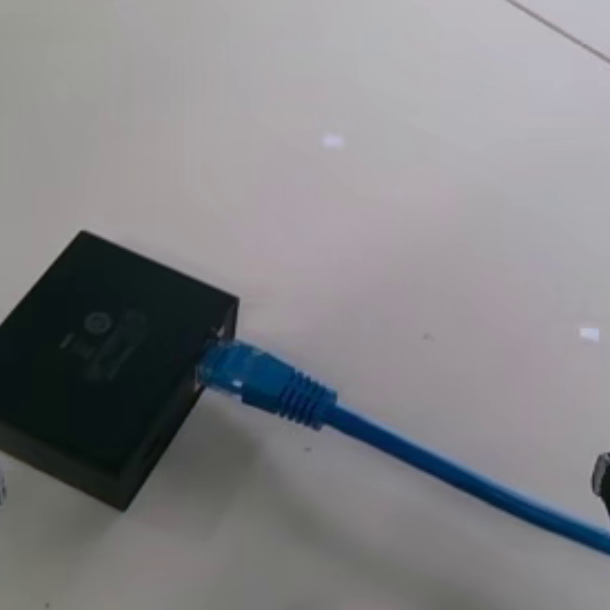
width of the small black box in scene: 4.4 cm
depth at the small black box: 18.2 cm
